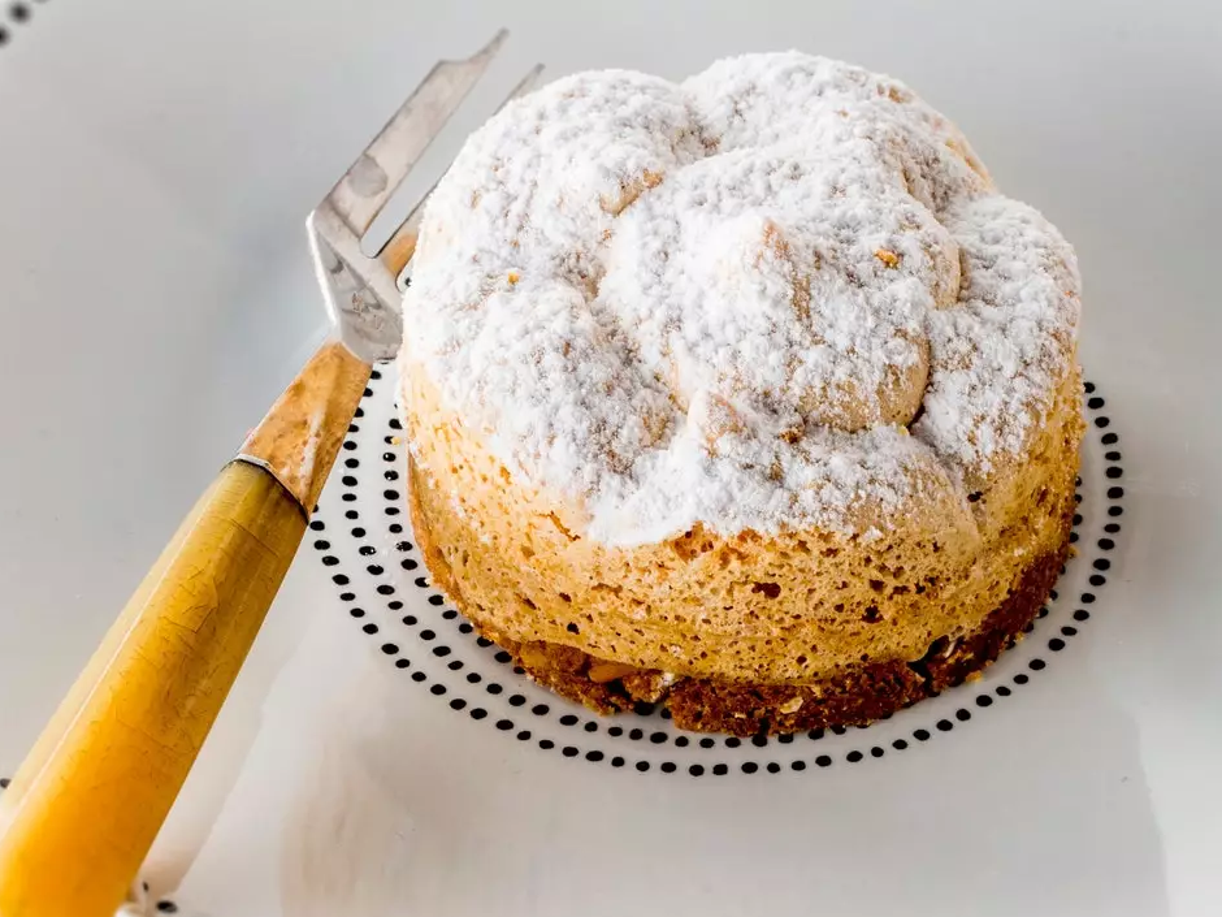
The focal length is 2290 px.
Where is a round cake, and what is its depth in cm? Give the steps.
Location: (739, 393)
Edges: (429, 199), (1048, 588)
Apparent span = √((1048 − 429)² + (588 − 199)²) = 731 px
Physical span ≈ 8.2 cm
Depth = focal length × physical span ÷ apparent span = 2290 × 8.2 ÷ 731 = 25.7 cm
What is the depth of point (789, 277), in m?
0.248
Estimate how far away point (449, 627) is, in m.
0.283
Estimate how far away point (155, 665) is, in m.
0.239
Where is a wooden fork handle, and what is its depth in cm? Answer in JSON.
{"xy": [155, 686], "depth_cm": 23.8}
